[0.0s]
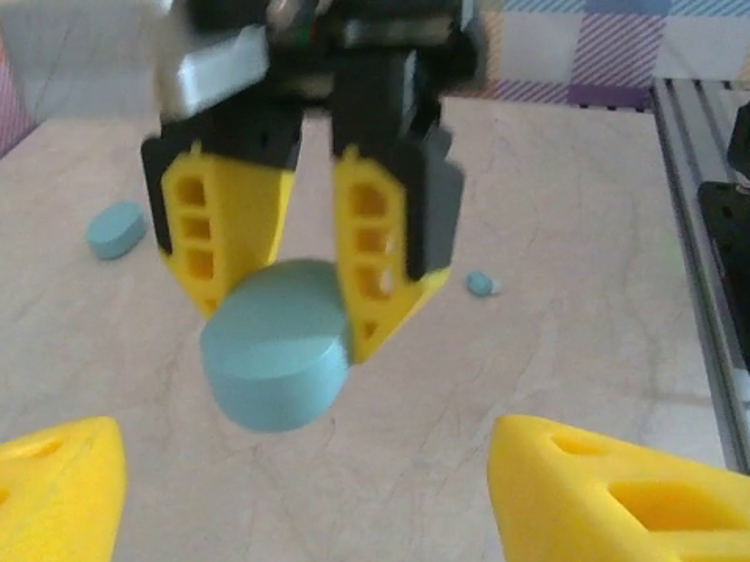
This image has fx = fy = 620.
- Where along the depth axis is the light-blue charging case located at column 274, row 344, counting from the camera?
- Approximately 168 mm.
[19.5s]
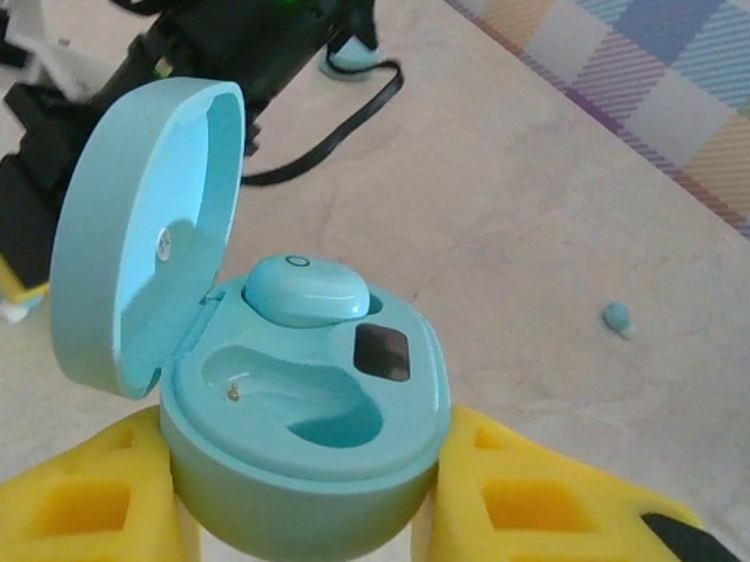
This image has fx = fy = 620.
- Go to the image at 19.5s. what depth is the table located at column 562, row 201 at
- Approximately 561 mm.
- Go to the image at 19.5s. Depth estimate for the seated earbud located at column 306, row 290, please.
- Approximately 98 mm.
